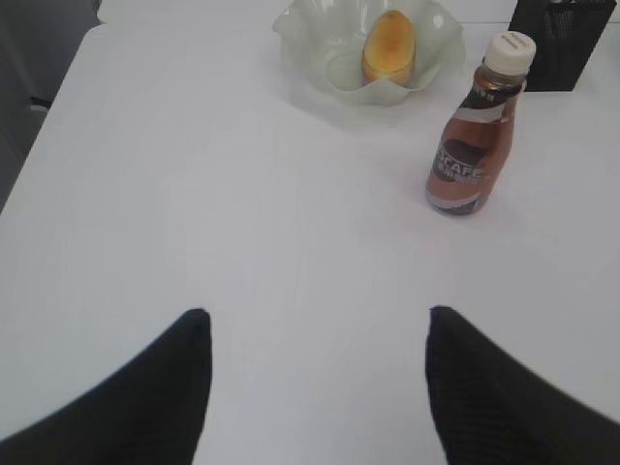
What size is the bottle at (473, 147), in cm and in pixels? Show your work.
Real size ≈ 15.8 cm
Edge pixels: (452, 213), (512, 31)
Size in the image = √((512 − 452)² + (213 − 31)²) = 192 px
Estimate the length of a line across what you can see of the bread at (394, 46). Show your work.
Real size ≈ 5.2 cm
Edge pixels: (366, 44), (415, 48)
Size in the image = √((415 − 366)² + (48 − 44)²) = 49 px
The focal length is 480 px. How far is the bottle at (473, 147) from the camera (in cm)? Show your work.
Depth = focal length × real size ÷ size in the image = 480 × 15.8 ÷ 192 = 39.5 cm
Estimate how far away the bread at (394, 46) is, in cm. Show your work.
Depth = focal length × real size ÷ size in the image = 480 × 5.2 ÷ 49 = 50.9 cm
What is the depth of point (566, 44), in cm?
50.8
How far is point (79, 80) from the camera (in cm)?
55.3
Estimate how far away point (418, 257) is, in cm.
40.7
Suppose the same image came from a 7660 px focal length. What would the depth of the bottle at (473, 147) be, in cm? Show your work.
Depth = focal length × real size ÷ size in the image = 7660 × 15.8 ÷ 192 = 630.4 cm
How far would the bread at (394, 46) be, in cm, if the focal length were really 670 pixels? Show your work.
Depth = focal length × real size ÷ size in the image = 670 × 5.2 ÷ 49 = 71.1 cm
